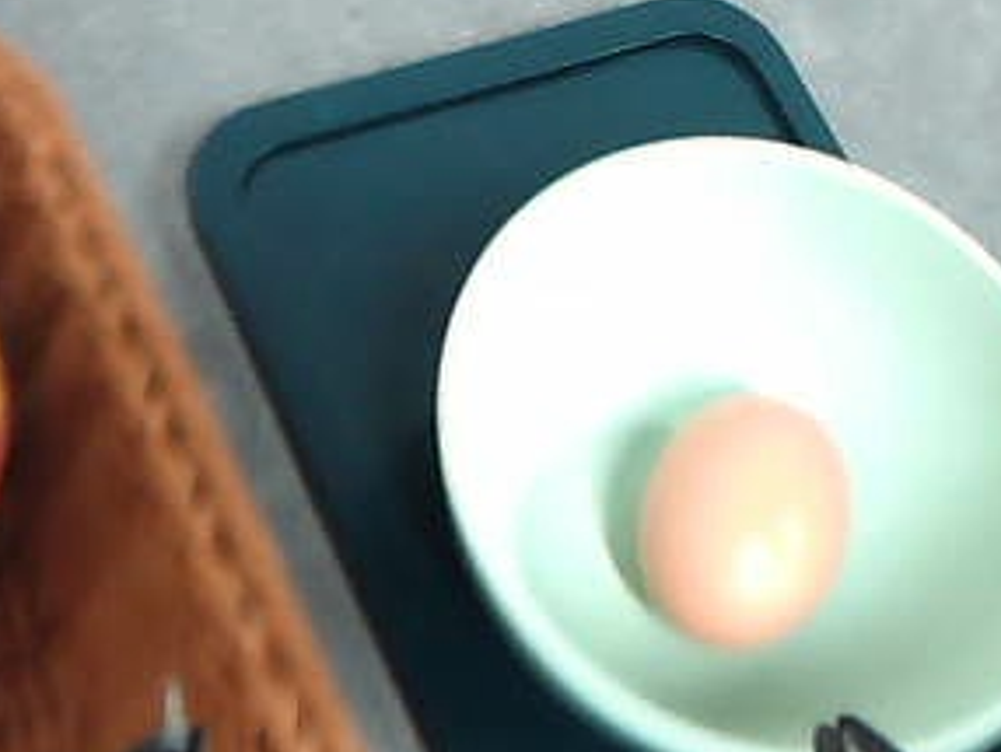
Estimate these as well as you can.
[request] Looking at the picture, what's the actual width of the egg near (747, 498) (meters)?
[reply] 0.046 meters
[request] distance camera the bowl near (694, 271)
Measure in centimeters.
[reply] 35.6 centimeters
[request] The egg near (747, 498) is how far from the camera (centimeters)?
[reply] 35.5 centimeters
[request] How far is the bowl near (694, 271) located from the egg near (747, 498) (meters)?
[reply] 0.052 meters
